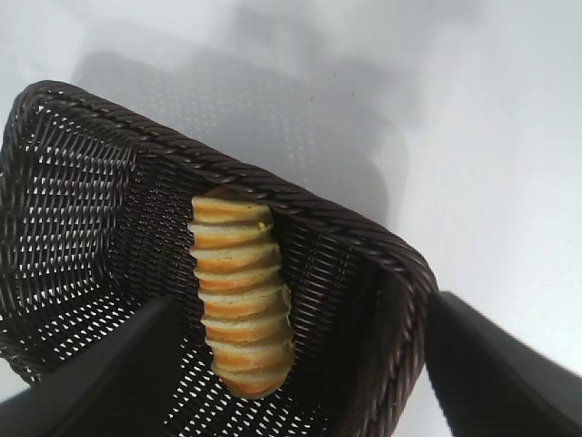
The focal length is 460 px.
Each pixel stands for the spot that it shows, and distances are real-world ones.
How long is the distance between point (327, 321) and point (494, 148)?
15.8 centimetres

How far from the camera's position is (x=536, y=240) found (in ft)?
0.950

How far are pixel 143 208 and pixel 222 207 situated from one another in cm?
10.9

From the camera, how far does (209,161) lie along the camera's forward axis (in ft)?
0.805

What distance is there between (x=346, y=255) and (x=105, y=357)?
0.243 metres

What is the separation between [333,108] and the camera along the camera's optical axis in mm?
329

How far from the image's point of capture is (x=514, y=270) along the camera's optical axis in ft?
0.960

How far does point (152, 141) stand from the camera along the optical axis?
256 mm

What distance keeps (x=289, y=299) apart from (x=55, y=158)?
0.609ft

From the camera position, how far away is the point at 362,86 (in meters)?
0.323

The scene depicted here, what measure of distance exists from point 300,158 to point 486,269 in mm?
144

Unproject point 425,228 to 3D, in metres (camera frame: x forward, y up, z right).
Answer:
(0.308, -0.013, 0.086)

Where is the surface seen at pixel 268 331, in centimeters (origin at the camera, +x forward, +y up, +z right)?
(29.4, -7.8, -1.6)

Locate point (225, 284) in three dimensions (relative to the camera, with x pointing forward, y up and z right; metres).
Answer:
(0.293, -0.048, -0.043)

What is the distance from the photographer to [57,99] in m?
0.279

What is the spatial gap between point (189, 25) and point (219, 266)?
0.637 feet

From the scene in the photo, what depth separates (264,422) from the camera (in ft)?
1.034

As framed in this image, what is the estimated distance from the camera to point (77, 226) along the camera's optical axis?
35.6 cm
